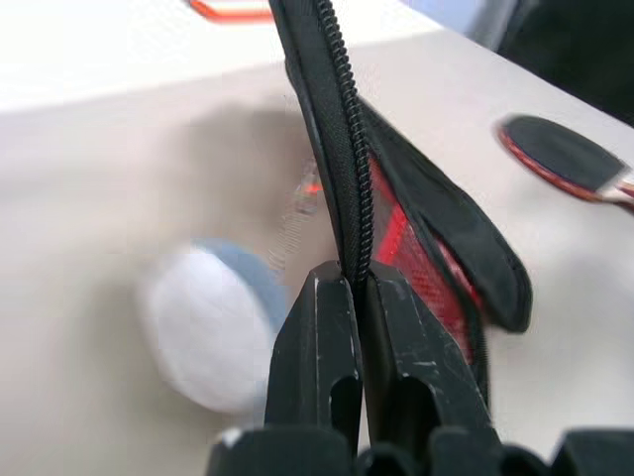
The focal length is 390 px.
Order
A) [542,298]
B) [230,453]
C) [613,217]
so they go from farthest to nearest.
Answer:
[613,217] > [542,298] > [230,453]

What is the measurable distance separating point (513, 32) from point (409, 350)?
43.32 inches

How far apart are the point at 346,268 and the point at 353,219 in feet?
0.03

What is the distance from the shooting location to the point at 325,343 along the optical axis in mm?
64

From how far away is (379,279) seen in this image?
0.265 ft

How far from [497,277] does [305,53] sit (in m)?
0.26

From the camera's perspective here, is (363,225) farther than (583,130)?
No

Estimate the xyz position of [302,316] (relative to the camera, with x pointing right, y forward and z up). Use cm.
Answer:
(-0.3, 7.1, -1.4)

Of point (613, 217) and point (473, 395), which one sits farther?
point (613, 217)

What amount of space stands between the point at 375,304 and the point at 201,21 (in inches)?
20.69

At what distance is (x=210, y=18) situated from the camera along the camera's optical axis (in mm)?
492

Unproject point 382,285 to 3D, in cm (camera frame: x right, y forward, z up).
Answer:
(1.3, 7.9, -0.9)

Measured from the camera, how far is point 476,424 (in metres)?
0.06

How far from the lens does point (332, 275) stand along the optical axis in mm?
84

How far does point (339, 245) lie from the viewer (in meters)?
0.09

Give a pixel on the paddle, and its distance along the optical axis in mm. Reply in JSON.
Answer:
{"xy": [565, 158], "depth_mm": 450}

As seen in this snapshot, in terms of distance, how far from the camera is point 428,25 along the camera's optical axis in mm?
706

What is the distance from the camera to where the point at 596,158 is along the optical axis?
1.545 feet
